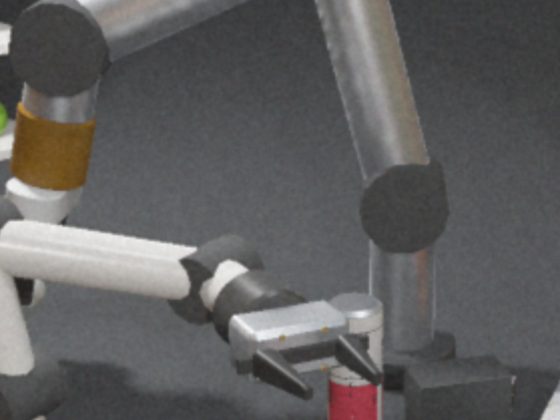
Going straight from point (x=344, y=83) to the can at (x=346, y=388) covers 1 ft.
For the can at (x=346, y=388) versus point (x=474, y=274), closer to the camera is the can at (x=346, y=388).
From the lens, point (x=428, y=125) is about 7 ft away.
The depth of point (x=350, y=3) is 4 ft.
